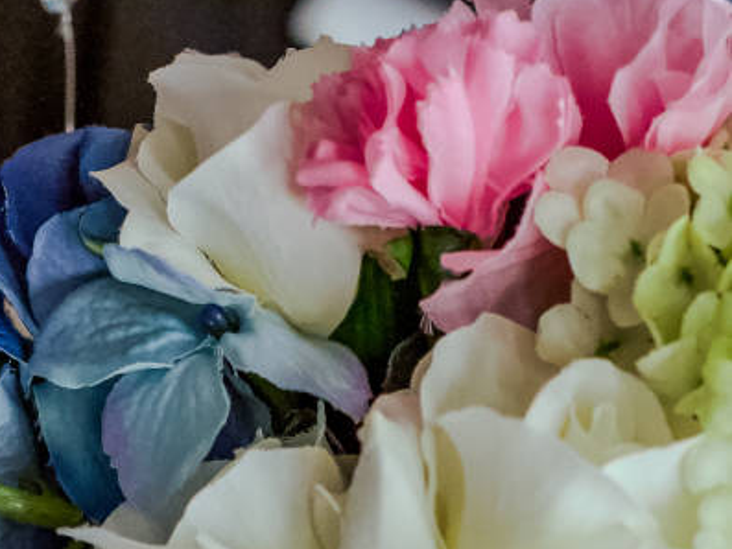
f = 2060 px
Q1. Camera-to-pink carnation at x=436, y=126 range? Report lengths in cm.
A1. 34.8

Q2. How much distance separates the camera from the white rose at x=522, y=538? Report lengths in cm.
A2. 32.5

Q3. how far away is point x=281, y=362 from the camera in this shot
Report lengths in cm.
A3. 37.8

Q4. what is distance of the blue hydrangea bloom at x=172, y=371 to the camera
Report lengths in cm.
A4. 38.7

